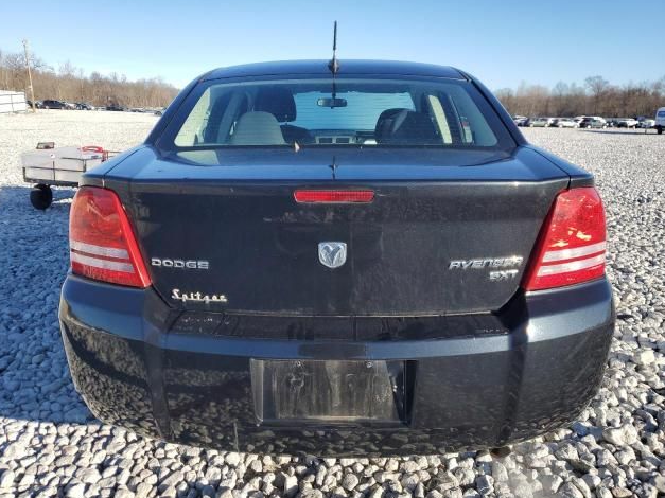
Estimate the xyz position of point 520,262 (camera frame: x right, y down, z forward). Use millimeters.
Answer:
(571, 40, 1499)

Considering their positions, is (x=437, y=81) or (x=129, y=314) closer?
(x=129, y=314)

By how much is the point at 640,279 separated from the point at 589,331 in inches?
134

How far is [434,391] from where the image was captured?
1.45m

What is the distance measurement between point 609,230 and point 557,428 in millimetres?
5469

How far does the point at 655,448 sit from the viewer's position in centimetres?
213

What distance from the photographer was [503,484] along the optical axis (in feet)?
6.26

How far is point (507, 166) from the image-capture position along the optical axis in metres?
1.60

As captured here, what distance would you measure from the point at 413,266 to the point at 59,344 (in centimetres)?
248

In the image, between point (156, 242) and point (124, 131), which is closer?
point (156, 242)

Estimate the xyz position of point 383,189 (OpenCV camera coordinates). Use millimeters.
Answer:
(145, -171, 1403)

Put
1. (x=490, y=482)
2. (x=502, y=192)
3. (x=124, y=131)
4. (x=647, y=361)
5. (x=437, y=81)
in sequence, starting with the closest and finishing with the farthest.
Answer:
1. (x=502, y=192)
2. (x=490, y=482)
3. (x=437, y=81)
4. (x=647, y=361)
5. (x=124, y=131)

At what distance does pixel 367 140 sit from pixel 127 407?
1524mm

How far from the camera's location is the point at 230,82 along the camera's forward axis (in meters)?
2.41

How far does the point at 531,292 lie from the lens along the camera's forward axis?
151 centimetres

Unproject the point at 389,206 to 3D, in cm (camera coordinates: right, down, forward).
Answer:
(16, -12, 141)

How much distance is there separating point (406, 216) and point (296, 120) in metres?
1.39

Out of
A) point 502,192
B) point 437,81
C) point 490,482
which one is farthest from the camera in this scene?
point 437,81

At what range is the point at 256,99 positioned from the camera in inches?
94.5

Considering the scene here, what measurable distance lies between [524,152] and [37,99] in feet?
299

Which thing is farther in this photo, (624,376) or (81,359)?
(624,376)

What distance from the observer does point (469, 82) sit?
243 cm

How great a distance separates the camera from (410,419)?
4.85 feet
